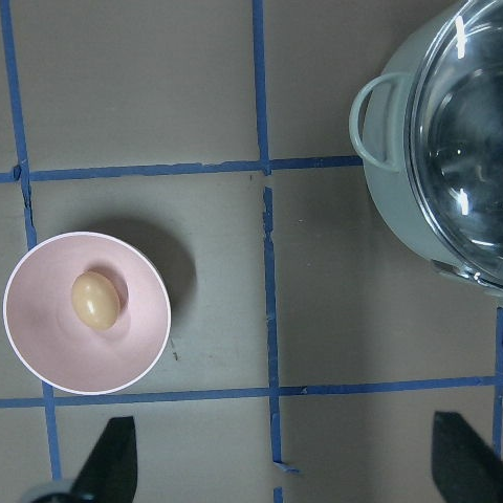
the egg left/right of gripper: left
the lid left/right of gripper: right
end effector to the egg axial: 0.301 meters
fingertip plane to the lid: 0.304 meters
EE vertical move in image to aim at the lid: up
